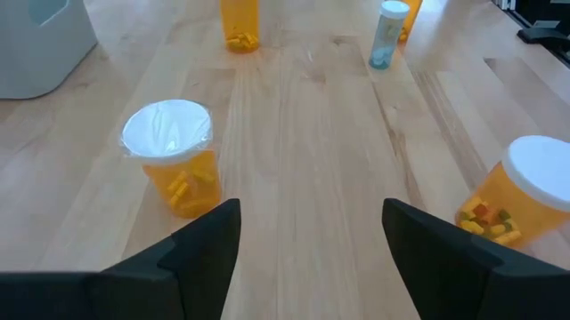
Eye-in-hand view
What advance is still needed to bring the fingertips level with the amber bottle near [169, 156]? 3.5 cm
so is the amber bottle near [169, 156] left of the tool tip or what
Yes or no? yes
